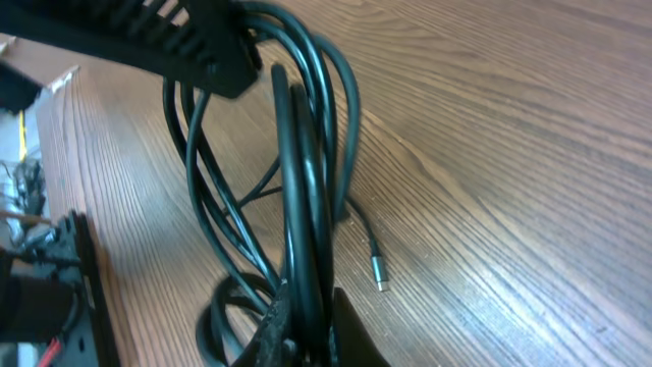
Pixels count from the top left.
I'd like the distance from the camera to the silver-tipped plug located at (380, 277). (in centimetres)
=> 27.7 cm
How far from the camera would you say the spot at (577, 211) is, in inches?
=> 9.6 in
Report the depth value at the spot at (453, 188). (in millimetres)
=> 287 mm
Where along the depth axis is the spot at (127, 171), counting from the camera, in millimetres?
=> 479 mm
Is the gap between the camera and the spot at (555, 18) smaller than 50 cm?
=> yes
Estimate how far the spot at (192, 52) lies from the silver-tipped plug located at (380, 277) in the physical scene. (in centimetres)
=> 22.6 cm
